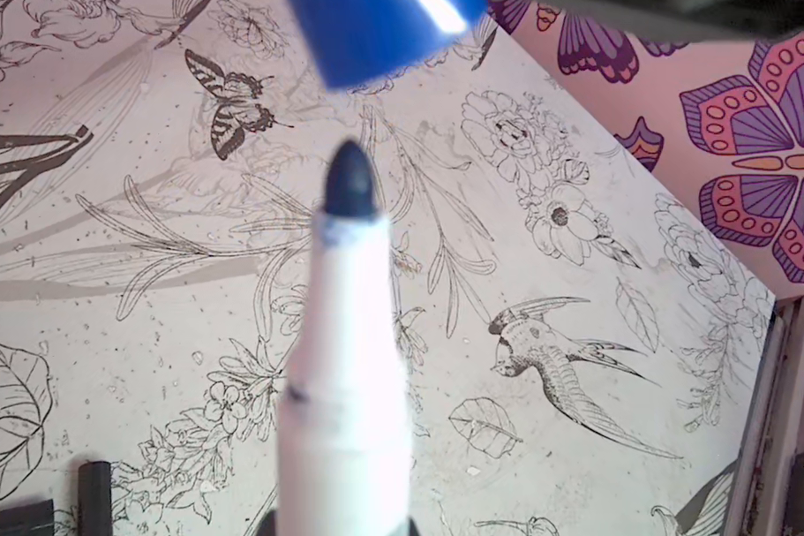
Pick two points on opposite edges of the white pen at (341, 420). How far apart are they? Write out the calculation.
Real size ≈ 1.3 cm
Edge pixels: (277, 420), (410, 422)
Size in the image = √((410 - 277)² + (422 - 420)²) = 133 px
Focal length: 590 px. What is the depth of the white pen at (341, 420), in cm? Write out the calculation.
Depth = focal length · real size / size in the image = 590 · 1.3 / 133 = 5.8 cm
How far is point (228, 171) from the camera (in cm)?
37.6
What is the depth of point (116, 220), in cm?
32.5
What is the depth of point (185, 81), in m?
0.403
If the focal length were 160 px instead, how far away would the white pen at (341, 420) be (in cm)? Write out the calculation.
Depth = focal length · real size / size in the image = 160 · 1.3 / 133 = 1.6 cm
